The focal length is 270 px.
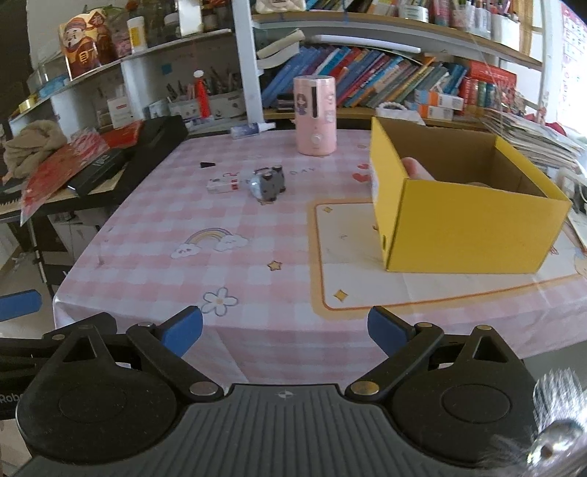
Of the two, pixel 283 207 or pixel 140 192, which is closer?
pixel 283 207

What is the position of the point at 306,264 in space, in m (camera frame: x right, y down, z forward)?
(0.027, 0.024, 0.314)

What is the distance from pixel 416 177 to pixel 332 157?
24.6cm

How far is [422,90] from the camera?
61.7cm

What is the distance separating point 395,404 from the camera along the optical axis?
48mm

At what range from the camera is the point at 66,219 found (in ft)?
3.44

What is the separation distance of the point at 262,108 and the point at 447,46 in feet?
2.23

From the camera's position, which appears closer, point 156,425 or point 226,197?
point 156,425

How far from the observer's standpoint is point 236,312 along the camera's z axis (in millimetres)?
270

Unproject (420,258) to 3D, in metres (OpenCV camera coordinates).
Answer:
(0.150, 0.016, 0.272)

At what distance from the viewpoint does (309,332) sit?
24.9 cm

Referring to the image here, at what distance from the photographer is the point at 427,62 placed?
1.915 feet

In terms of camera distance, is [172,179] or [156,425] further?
[172,179]

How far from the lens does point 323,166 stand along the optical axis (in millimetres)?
505

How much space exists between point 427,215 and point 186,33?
658 mm

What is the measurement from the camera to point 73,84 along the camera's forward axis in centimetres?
64.6

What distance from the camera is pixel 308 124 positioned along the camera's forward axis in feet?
1.66

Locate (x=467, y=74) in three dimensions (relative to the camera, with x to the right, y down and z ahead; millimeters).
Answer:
(584, -534, 594)

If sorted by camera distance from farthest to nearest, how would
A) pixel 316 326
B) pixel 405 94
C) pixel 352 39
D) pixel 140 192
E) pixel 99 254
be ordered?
pixel 405 94 → pixel 352 39 → pixel 140 192 → pixel 99 254 → pixel 316 326

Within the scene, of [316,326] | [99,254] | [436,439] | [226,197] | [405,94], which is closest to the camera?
[436,439]

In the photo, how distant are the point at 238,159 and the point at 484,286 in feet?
1.67

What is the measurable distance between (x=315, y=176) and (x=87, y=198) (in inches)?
20.69

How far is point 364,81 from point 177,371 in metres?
0.82
